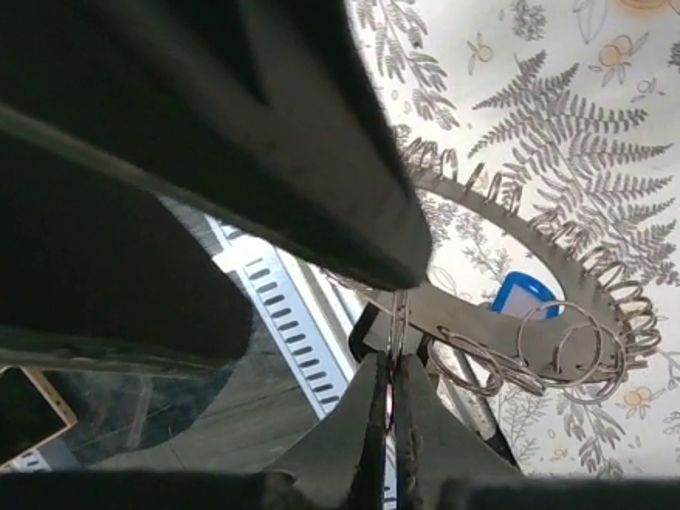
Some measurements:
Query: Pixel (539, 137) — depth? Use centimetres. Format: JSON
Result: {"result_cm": 34}
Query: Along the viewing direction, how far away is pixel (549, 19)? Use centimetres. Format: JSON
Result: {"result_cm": 32}
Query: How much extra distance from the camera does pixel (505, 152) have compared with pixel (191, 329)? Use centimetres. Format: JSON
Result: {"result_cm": 26}
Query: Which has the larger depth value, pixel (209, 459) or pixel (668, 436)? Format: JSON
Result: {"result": "pixel (209, 459)"}
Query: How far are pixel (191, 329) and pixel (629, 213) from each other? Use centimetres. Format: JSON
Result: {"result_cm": 31}
